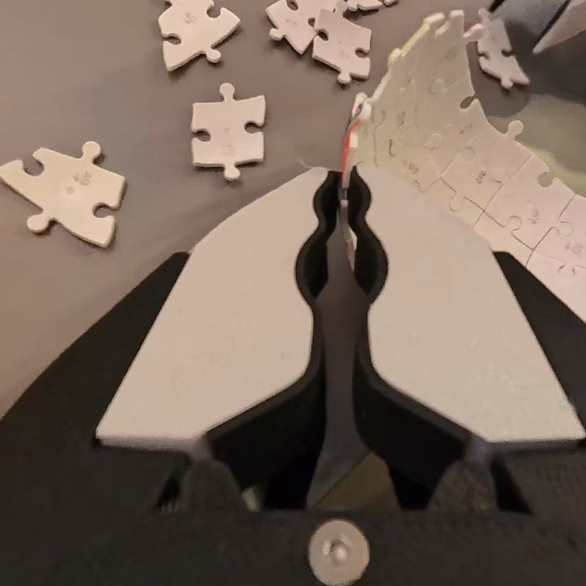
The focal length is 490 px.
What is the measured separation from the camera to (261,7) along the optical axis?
20.0 cm

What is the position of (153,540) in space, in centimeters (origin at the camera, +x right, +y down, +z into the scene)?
(-1.3, 2.4, 5.7)

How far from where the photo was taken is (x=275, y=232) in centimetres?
10.0

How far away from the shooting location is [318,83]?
19.9 centimetres

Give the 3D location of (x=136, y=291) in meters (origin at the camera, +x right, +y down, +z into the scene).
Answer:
(-0.027, -0.002, 0.090)

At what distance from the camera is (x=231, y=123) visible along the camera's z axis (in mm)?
184

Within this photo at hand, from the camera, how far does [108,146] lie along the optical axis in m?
0.174

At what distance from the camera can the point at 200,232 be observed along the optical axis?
0.176 metres

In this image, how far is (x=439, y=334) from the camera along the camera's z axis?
0.078 m

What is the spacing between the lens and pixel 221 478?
2.51 inches

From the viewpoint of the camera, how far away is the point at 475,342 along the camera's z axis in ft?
0.249

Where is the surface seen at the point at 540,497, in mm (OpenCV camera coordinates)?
(29, 23, 59)
